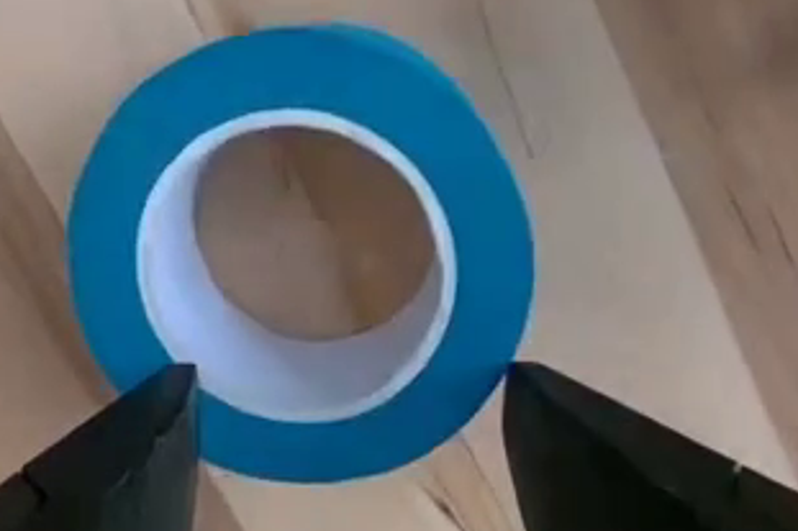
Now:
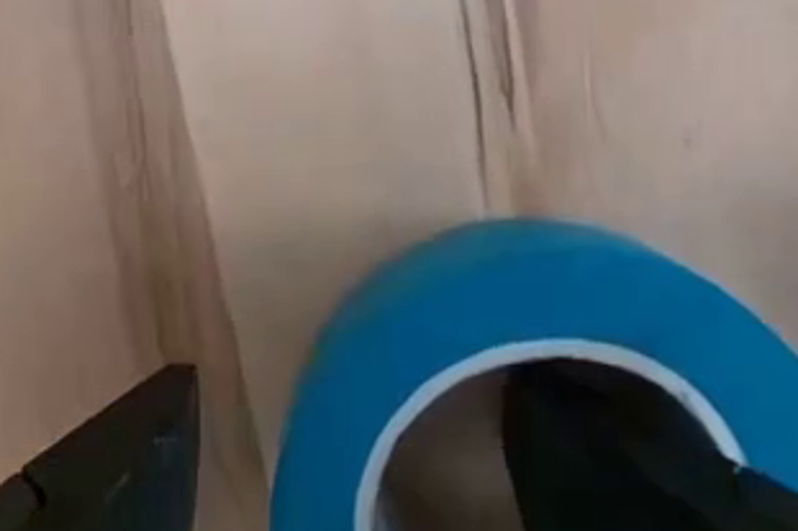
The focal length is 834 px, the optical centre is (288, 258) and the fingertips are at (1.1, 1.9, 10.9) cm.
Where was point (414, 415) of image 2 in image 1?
[160, 205]
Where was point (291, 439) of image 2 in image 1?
[73, 238]
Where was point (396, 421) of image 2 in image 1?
[148, 215]
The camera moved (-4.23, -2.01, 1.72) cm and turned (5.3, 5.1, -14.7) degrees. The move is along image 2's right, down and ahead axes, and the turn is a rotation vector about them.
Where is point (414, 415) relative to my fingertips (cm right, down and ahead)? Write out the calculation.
In image 1: (160, 205)
Lens distortion: small
Corrected for the turn = (160, 205) rotated by (-5.3, -5.1, 14.7) degrees = (92, 240)
Disparity in x = 92 - 414 = -322 px
Pixels from centre = 92 - 288 = -196 px
Depth = (focal length × move right - pixels from centre × move ahead) / disparity = (834 × (-4.23) - (-196) × 1.72) / (-322) = (-3527.82 - (-337.12)) / (-322) = -3190.7 / (-322) = 9.9 cm
Right of the camera = (x - centre x) × depth / focal length = (414 - 288) × 9.9 / 834 = 1.5 cm
Down from the camera = (y - centre y) × depth / focal length = (415 - 258) × 9.9 / 834 = 1.9 cm
From the fingertips = (right, down, depth) - fingertips = (1.5, 1.9, 9.9) - (1.1, 1.9, 10.9) = (0.4, 0.0, -1.0) cm
Would closing now pinch that exact spot? yes
